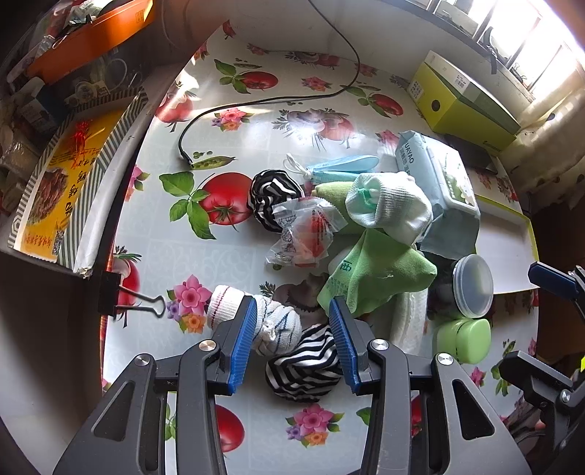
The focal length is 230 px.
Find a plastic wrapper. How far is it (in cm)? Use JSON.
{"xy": [309, 221], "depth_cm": 19.5}
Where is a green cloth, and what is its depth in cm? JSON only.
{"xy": [380, 268], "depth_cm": 16.7}
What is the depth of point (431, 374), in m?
0.06
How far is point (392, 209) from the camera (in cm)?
15.1
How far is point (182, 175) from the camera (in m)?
0.24
